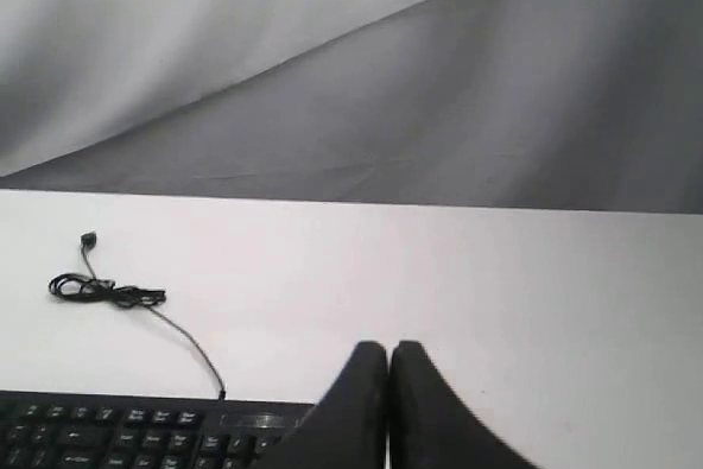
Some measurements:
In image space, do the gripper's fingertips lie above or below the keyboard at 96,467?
above

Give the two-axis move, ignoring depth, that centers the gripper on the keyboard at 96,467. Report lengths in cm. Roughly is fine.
left 19, then down 21

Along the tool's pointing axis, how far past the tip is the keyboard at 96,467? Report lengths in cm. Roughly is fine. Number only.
23

